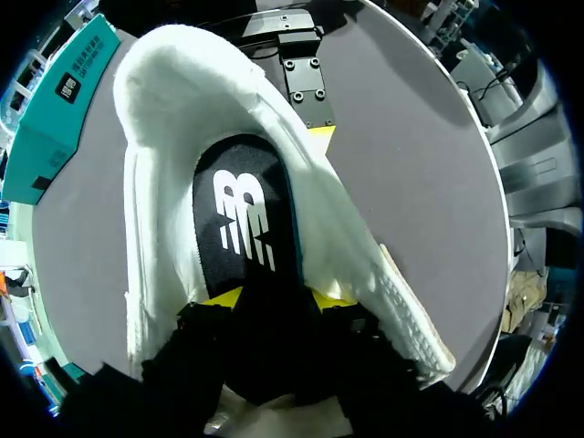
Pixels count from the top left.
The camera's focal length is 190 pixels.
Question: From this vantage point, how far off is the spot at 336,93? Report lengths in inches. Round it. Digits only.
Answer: 6

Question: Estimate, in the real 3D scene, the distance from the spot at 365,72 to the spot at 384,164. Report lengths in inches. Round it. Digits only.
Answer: 5

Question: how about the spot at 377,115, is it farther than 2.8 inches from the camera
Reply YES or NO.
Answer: YES.

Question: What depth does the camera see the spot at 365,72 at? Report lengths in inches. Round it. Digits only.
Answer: 6

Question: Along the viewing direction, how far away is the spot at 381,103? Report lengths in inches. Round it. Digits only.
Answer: 6

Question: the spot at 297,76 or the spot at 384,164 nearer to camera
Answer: spot at 297,76

